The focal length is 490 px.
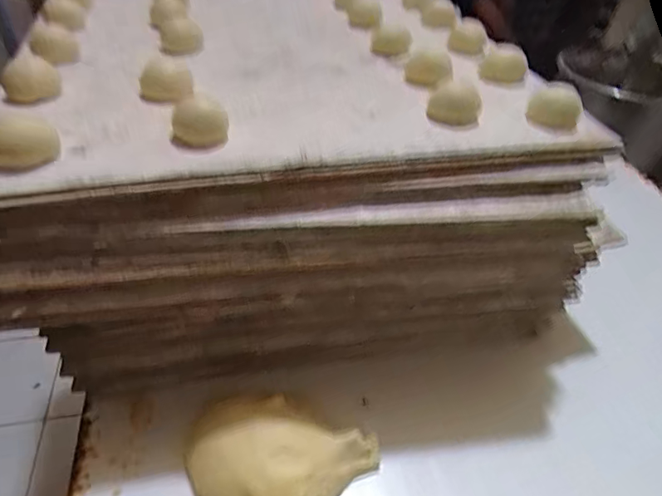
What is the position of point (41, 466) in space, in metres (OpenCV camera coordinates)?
(-0.758, 0.572, 1.284)

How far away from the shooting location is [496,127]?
1.595 feet

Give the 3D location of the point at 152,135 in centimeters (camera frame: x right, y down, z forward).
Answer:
(-15.6, -9.8, 42.9)

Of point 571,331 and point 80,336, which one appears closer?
point 80,336

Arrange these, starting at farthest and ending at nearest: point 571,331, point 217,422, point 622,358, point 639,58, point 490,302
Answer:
1. point 639,58
2. point 622,358
3. point 571,331
4. point 490,302
5. point 217,422

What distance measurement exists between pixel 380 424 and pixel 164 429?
0.308 m

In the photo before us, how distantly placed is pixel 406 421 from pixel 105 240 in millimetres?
499

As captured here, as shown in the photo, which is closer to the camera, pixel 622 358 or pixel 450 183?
pixel 450 183

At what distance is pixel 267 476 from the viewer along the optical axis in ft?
1.497

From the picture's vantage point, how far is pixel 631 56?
2.011m

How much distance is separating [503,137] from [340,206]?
0.187m

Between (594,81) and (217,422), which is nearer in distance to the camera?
(217,422)

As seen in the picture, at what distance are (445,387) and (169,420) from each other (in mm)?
365

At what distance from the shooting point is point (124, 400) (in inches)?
21.71

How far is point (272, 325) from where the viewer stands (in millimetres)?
531

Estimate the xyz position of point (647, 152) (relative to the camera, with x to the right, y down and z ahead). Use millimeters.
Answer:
(1354, -408, 2102)

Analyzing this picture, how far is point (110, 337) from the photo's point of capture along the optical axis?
0.484 m

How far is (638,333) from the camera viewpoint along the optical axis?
74.5 cm

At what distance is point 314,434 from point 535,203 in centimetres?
30.5

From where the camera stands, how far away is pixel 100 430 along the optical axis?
0.535m

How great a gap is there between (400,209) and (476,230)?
7.3 cm

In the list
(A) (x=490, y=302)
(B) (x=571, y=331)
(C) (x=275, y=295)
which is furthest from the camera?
(B) (x=571, y=331)

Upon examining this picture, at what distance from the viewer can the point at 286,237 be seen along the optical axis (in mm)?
419
